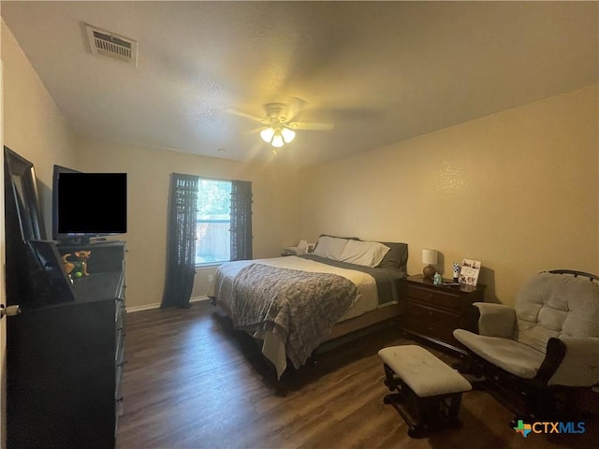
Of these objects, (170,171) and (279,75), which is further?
(170,171)

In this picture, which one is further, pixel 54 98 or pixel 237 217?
pixel 237 217

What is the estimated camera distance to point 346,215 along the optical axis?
4.44 metres

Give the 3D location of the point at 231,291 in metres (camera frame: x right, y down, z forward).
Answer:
(-0.79, 0.78, 2.93)

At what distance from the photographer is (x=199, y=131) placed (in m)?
3.14

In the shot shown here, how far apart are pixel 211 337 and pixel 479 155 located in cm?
366

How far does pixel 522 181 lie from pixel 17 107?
13.2 feet

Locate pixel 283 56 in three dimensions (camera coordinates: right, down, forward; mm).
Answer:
(-110, -1123, 1692)

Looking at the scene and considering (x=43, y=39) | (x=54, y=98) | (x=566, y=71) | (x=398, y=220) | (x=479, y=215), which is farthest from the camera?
(x=398, y=220)

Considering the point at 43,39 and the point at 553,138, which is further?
the point at 553,138

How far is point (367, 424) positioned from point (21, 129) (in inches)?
117

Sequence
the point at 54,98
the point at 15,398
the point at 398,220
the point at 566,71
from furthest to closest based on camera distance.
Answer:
1. the point at 398,220
2. the point at 54,98
3. the point at 566,71
4. the point at 15,398

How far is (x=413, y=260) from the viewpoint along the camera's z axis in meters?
3.46

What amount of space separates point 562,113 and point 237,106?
2913 millimetres

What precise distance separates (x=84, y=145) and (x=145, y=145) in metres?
0.71

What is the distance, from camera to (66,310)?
1233mm

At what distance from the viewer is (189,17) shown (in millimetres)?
1368

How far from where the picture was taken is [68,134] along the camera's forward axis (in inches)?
115

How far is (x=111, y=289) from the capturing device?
1497mm

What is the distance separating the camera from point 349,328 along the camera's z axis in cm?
267

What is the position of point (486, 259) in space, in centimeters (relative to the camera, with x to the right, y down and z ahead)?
(201, 38, 272)

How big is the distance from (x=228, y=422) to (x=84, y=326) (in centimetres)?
111

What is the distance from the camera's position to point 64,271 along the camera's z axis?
1266 mm
